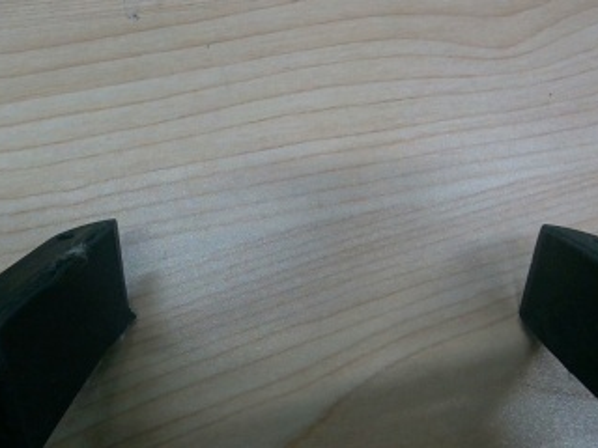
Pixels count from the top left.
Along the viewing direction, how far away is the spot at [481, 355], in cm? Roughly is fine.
Around 10 centimetres.

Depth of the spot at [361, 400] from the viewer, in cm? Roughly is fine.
I'd estimate 9 centimetres.

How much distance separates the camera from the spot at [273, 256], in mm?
Estimated at 106 millimetres.

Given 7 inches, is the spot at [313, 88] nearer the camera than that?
Yes.

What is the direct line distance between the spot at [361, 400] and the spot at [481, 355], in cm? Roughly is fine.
Looks like 3 centimetres.

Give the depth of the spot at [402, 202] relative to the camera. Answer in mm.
Approximately 113 millimetres.

